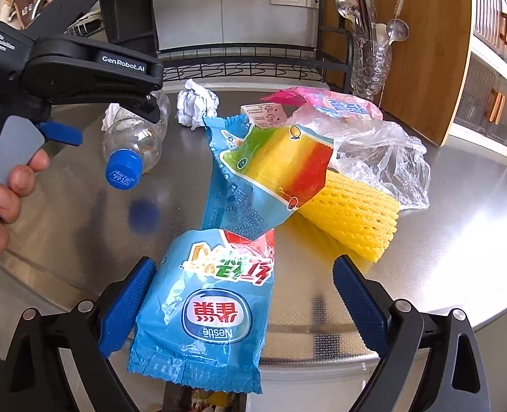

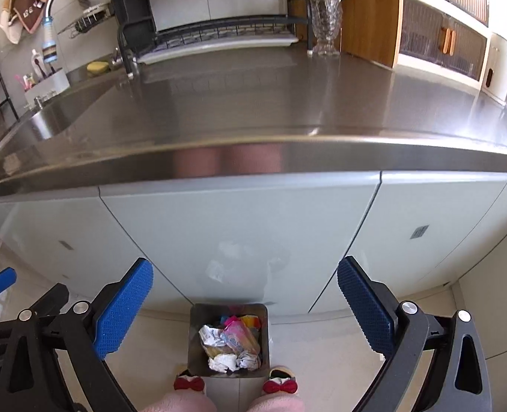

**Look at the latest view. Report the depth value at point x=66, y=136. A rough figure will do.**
25 cm

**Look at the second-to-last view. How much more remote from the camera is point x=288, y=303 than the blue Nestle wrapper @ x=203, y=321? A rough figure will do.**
3 cm

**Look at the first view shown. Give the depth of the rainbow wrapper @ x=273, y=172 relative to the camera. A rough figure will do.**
14 cm

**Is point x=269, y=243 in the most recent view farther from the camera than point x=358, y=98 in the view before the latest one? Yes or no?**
yes

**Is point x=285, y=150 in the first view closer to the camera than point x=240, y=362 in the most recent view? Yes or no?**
yes

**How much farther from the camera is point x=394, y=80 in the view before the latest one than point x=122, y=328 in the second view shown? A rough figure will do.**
22 cm

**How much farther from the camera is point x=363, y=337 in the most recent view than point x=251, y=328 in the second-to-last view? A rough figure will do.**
62 cm

